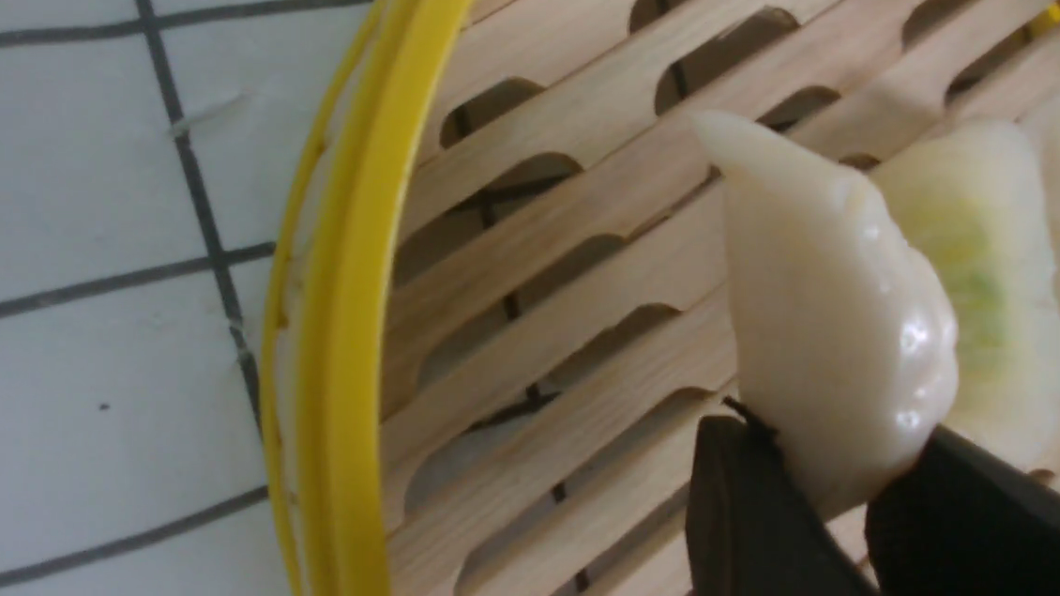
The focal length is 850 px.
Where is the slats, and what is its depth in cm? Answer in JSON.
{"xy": [600, 299], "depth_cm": 14.2}
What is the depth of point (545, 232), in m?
0.140
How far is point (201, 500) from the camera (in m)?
0.143
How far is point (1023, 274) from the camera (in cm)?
14.6
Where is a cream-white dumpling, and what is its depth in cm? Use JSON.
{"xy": [825, 323], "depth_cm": 10.2}
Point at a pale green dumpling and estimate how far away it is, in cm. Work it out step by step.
Location: (995, 296)
Edges: (945, 136), (1039, 454)
Size in the image = √((1039 − 945)² + (454 − 136)²) = 332 px
True size ≈ 5.7 cm
Depth = focal length × true size / size in the image = 850 × 5.7 / 332 = 14.6 cm
